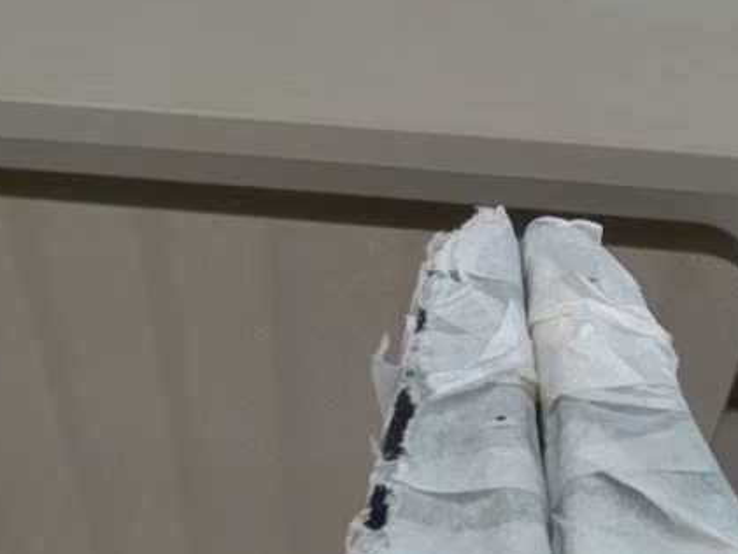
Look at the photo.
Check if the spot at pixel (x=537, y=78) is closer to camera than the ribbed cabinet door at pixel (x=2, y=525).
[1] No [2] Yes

2

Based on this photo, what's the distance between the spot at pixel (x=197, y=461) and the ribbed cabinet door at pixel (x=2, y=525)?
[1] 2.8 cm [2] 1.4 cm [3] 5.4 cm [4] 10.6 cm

4

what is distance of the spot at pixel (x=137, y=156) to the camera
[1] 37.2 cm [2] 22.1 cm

1

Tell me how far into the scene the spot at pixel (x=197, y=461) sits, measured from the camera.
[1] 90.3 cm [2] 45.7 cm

2

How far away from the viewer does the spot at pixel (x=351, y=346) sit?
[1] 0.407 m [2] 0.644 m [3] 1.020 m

1

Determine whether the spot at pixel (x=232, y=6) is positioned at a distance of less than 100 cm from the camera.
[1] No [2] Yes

2

